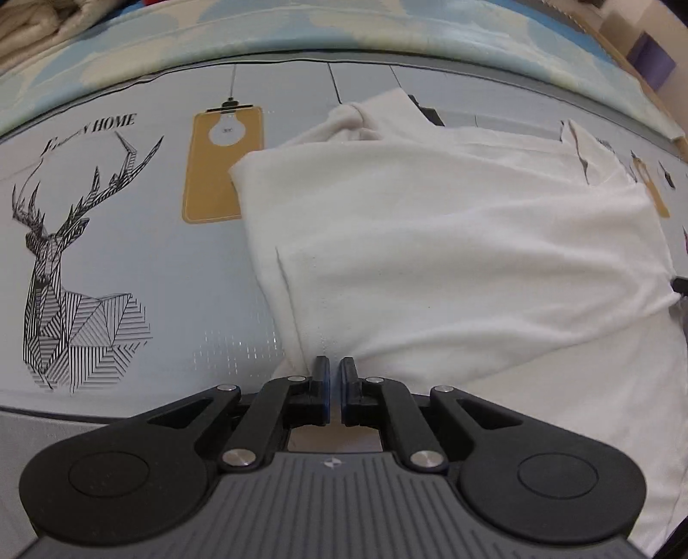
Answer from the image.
Prompt: What's the straight distance from pixel 191,165 over to the white garment at 451,241? A rough figure will do.
Response: Approximately 8 inches.

Prompt: Looking at this photo, what's the depth of the grey printed table cover at 141,241? A rough figure will do.
Response: About 7 inches from the camera.

Prompt: How far away does pixel 305,142 sit from the point where this was shot? A rough figure will do.
Response: It's about 8 inches away.

Prompt: Give me the range from the camera to the white garment at 451,241. A rough figure will do.
Response: Roughly 7 inches from the viewpoint.

Prompt: Which one is less deep in the scene, pixel 185,127 or the blue patterned sheet at 344,30?
Response: Going with pixel 185,127.

Prompt: Find the distance between pixel 81,177 and the camera. A rough figure will do.
Response: Depth: 8 inches.

